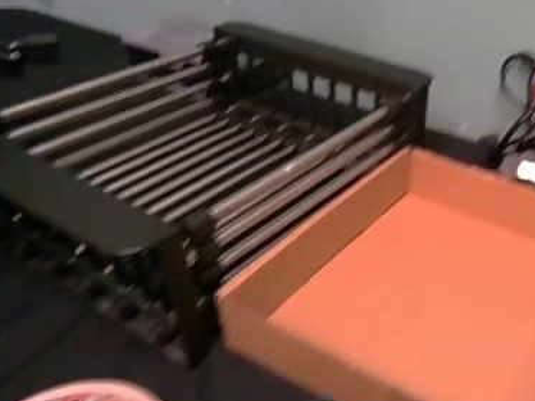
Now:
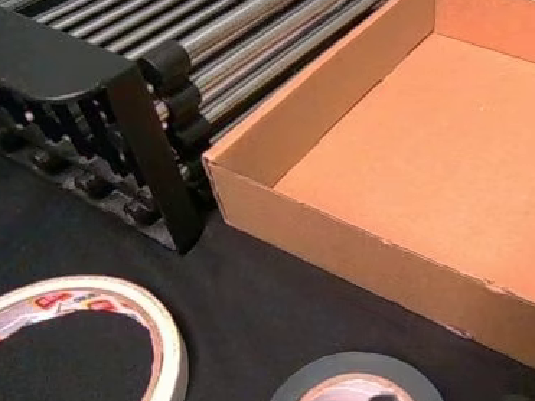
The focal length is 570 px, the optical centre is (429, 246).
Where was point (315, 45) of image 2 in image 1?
[310, 207]
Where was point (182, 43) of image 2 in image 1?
[212, 210]
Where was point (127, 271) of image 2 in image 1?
[140, 379]
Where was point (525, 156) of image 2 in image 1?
[472, 300]
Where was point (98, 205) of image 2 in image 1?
[125, 326]
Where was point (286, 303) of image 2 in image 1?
out of view
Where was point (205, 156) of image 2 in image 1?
[217, 294]
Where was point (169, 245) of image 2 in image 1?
[180, 361]
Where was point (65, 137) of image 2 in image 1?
[109, 268]
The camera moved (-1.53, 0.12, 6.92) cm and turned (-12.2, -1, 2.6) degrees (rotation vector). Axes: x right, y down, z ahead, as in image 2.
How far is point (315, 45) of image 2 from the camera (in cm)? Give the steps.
In image 1: (310, 207)
Lens distortion: small
Corrected for the turn = (310, 207) rotated by (12.2, 1, -2.6) degrees = (312, 87)
Parallax in y = 87 - 45 = 42 px
Pixels from centre = 87 - 246 = -159 px
Depth = (focal length * move down - pixels from centre * move ahead) / parallax = (570 * 0.12 - (-159) * 6.92) / 42 = (68.4 - (-1100.28)) / 42 = 1168.68 / 42 = 27.8 cm
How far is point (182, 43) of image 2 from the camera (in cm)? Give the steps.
In image 1: (212, 210)
Lens distortion: small
Corrected for the turn = (212, 210) rotated by (12.2, 1, -2.6) degrees = (212, 95)
Parallax in y = 95 - 43 = 52 px
Pixels from centre = 95 - 246 = -151 px
Depth = (focal length * move down - pixels from centre * move ahead) / parallax = (570 * 0.12 - (-151) * 6.92) / 52 = (68.4 - (-1044.92)) / 52 = 1113.32 / 52 = 21.4 cm
